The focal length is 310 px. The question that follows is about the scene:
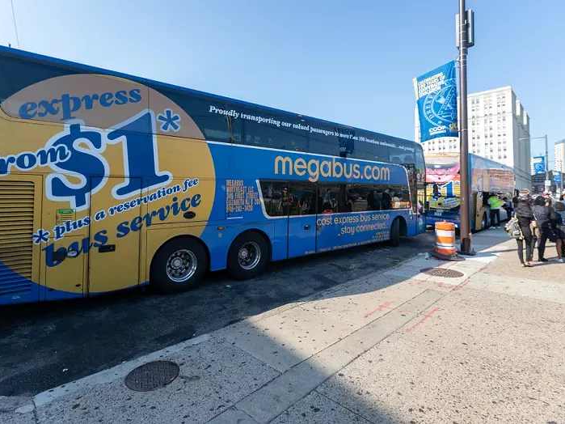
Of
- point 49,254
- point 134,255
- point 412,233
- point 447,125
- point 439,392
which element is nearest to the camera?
point 439,392

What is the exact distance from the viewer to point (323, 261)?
893 cm

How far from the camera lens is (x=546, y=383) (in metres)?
3.07

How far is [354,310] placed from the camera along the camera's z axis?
490cm

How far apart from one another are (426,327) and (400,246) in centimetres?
776

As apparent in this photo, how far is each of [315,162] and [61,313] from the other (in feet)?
20.3

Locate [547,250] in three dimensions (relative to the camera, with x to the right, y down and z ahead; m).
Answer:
(8.82, 1.28, 10.66)

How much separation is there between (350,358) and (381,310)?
5.38 ft

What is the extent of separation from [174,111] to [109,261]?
2.85 metres

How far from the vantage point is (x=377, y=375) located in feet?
10.4

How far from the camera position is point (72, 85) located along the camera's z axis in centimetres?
455

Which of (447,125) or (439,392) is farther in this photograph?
(447,125)

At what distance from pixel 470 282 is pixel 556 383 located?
375 centimetres

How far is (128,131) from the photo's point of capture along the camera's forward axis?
506cm

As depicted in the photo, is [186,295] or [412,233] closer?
[186,295]

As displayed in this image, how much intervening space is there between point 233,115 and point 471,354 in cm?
557

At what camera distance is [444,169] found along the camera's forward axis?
15.1m

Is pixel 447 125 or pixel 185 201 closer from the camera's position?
pixel 185 201

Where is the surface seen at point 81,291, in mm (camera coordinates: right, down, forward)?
(-3158, 1248, 4713)

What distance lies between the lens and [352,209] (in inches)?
365

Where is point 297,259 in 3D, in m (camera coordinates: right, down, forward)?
(0.43, 1.42, 9.31)

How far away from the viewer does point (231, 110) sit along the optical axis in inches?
251

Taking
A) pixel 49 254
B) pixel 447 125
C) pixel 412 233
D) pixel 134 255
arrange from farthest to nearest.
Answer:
1. pixel 412 233
2. pixel 447 125
3. pixel 134 255
4. pixel 49 254
